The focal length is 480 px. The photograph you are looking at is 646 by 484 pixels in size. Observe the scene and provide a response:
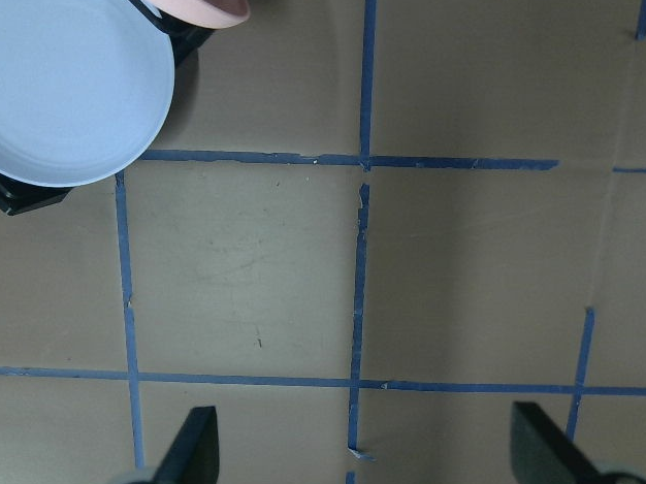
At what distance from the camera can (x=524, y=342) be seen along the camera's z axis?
49.8 centimetres

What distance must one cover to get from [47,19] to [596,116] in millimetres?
503

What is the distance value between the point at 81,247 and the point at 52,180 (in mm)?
93

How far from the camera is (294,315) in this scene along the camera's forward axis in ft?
1.630

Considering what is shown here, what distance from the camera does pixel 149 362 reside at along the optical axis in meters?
0.513

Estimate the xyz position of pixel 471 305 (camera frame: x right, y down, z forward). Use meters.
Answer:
(0.152, 0.066, 0.490)

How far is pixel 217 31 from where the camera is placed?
0.434 metres

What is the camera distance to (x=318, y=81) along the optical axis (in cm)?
44.1

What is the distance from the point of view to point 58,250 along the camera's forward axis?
0.486 m

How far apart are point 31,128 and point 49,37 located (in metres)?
0.082

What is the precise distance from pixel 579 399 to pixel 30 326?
1.940 feet

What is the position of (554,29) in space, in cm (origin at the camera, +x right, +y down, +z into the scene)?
(20.6, -18.9, 42.6)

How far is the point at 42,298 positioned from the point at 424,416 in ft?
1.393

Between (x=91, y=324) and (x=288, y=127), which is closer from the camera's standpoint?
(x=288, y=127)

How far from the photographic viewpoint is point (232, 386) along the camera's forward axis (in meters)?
0.518

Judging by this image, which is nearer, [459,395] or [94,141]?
[94,141]

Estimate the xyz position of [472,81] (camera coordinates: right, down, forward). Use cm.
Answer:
(13.6, -14.7, 43.8)

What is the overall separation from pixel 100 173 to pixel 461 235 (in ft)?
1.114

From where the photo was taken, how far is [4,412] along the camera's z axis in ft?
1.743

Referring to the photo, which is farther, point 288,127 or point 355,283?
point 355,283

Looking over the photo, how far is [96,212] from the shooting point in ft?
1.563
